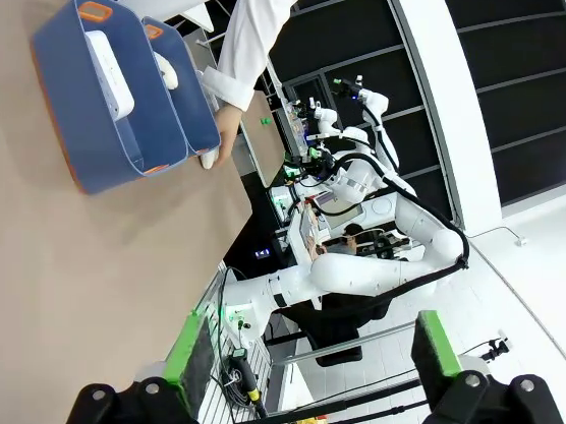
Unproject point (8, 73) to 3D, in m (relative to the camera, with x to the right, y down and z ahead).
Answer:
(-0.333, -0.168, 0.338)

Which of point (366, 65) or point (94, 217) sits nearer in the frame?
point (94, 217)

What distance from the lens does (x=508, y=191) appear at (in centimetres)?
399.7

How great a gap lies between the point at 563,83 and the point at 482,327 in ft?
10.712

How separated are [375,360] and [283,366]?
190.6 centimetres

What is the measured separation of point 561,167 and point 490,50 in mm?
1771

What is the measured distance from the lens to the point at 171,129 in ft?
1.910

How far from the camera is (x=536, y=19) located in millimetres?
3306

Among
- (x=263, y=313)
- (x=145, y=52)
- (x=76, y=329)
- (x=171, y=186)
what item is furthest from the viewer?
(x=263, y=313)

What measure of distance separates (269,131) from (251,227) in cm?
79.5

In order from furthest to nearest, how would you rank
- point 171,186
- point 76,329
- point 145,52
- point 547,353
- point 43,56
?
point 547,353, point 171,186, point 145,52, point 43,56, point 76,329

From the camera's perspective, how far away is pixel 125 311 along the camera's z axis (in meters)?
0.447

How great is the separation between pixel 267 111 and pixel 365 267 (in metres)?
2.049

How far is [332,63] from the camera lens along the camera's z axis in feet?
13.667

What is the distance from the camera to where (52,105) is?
404 millimetres

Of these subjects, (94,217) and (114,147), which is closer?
(114,147)

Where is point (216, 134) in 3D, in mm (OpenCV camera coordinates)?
(-142, -165, 769)

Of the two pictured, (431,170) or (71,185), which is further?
(431,170)

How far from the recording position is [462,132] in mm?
3895

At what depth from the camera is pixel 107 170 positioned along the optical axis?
0.418 meters

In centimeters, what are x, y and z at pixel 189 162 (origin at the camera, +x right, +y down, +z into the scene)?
(-21.3, -11.4, 82.3)

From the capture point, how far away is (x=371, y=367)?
2821 mm

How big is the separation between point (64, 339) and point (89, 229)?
151mm
